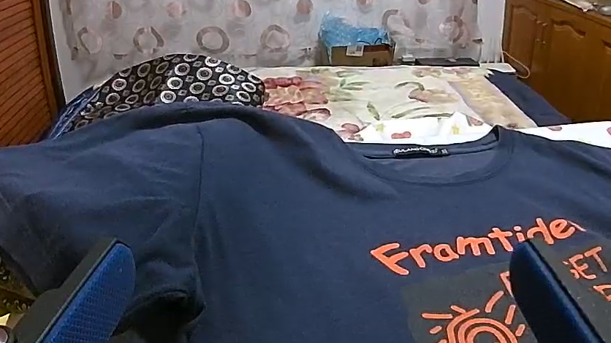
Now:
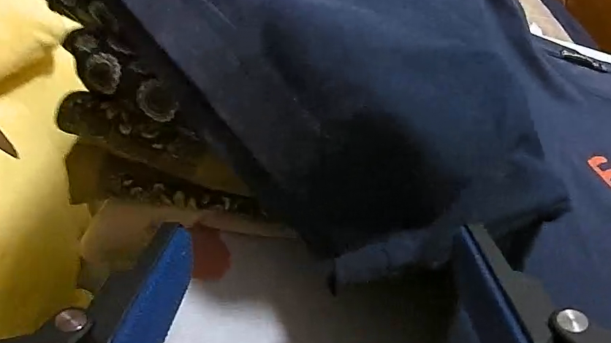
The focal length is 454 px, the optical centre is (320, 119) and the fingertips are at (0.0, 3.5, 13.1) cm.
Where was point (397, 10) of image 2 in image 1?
[111, 184]
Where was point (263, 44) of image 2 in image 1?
[26, 221]
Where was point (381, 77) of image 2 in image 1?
[78, 229]
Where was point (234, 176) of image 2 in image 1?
[29, 291]
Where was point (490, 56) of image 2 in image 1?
[160, 200]
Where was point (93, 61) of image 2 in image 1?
out of view
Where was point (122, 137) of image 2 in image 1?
out of view
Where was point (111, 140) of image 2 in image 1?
out of view
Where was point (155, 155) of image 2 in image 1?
[6, 283]
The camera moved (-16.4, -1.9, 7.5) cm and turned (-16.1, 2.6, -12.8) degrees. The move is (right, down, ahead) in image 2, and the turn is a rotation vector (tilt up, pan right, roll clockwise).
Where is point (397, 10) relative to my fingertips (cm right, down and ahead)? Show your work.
Same point in image 1: (111, 184)
Lens distortion: too large to triangulate
Estimated depth: about 16.5 cm
Right of the camera: about 2.9 cm
Down from the camera: about -4.1 cm
Offset = (right, down, depth) - fingertips = (2.9, -4.1, 16.5) - (0.0, 3.5, 13.1) = (2.9, -7.6, 3.4) cm
Between the fingers? no
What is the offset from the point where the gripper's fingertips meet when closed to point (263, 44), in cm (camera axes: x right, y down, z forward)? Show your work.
Same point in image 1: (26, 221)
Lens distortion: too large to triangulate
Estimated depth: about 13.6 cm
Right of the camera = (x - centre x) * depth / focal length = (263 - 320) * 13.6 / 454 = -1.7 cm
Down from the camera = (y - centre y) * depth / focal length = (44 - 119) * 13.6 / 454 = -2.2 cm
Offset = (right, down, depth) - fingertips = (-1.7, -2.2, 13.6) - (0.0, 3.5, 13.1) = (-1.7, -5.7, 0.5) cm
Between the fingers? no
